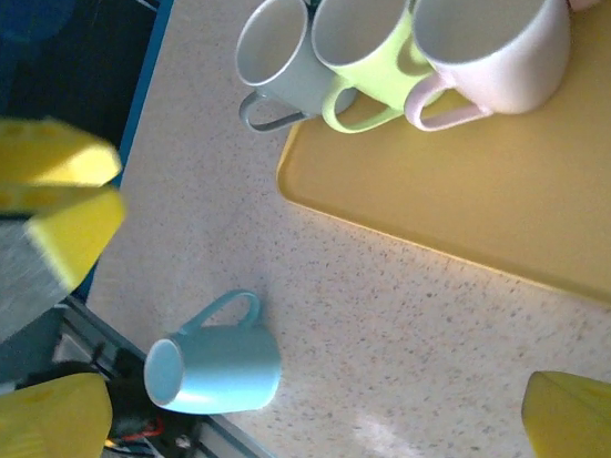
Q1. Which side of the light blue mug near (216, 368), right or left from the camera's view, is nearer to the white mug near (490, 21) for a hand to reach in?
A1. Right.

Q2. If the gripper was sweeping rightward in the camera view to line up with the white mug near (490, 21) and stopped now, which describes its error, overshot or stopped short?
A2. Stopped short.

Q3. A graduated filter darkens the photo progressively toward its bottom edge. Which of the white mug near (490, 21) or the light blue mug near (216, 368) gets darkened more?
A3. The light blue mug.

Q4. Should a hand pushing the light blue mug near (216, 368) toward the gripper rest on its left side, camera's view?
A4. Yes.

